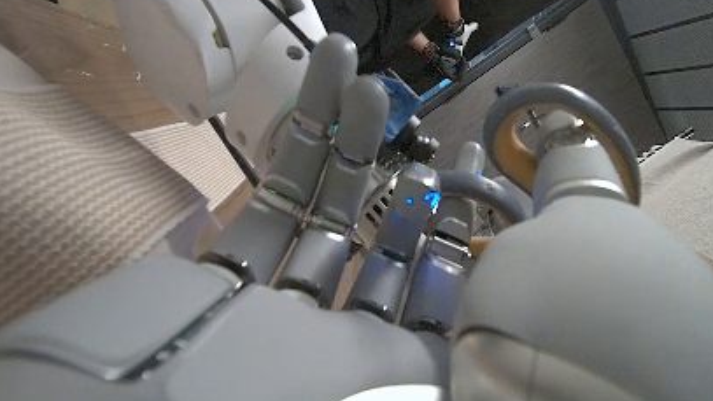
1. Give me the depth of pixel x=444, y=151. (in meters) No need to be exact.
1.96 meters
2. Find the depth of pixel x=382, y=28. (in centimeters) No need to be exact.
153 centimeters
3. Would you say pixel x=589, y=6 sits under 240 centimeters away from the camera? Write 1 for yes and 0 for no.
1
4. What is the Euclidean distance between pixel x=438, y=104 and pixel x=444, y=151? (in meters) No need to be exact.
0.22 meters
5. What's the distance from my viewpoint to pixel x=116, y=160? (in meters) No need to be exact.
0.18 meters
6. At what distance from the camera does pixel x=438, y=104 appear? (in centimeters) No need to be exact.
194 centimeters
